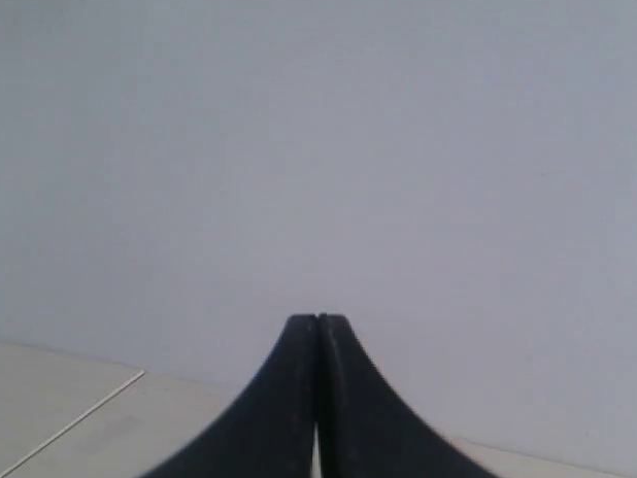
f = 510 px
Operator: Where along the depth axis is the point at (67, 311), counting from the camera?
Robot: 76.6 centimeters
Operator: If I drew a straight line from the point at (487, 12) to the point at (187, 249), how long would it be?
Robot: 48.1 centimeters
Operator: What's the camera's distance to the point at (263, 350)?
Robot: 71.1 centimeters
